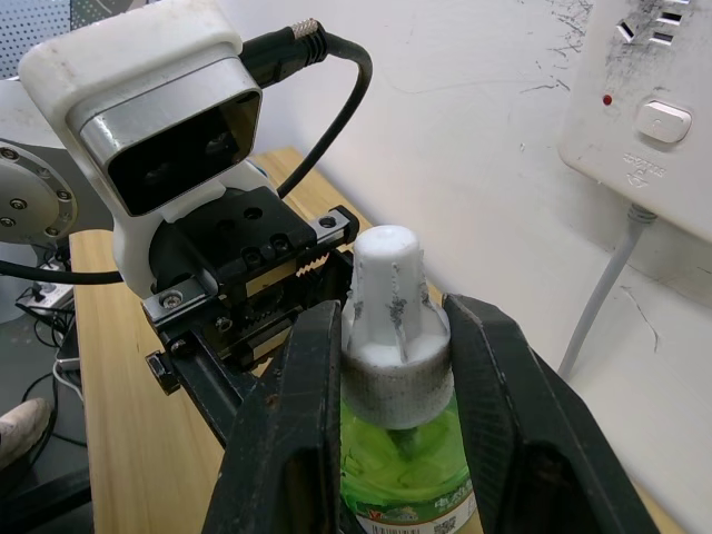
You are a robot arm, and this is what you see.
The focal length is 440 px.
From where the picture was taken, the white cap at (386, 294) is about 3.4 in away.
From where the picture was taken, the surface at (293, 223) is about 5.7 in away.
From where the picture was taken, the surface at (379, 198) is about 19.3 in away.
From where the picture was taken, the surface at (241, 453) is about 2.4 in away.
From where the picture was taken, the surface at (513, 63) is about 10.8 in away.
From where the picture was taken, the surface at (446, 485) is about 4.2 in away.
